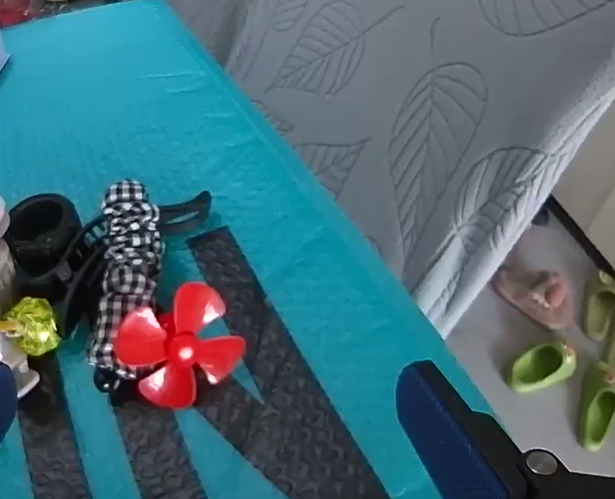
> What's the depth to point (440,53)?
0.347 m
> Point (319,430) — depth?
0.179 m
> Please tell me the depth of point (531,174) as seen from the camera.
0.302 m
